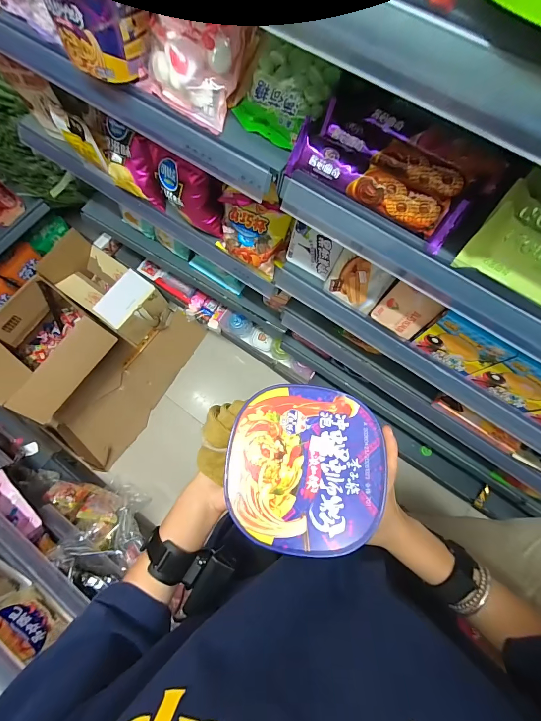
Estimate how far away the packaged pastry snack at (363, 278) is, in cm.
58.0
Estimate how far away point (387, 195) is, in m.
0.362
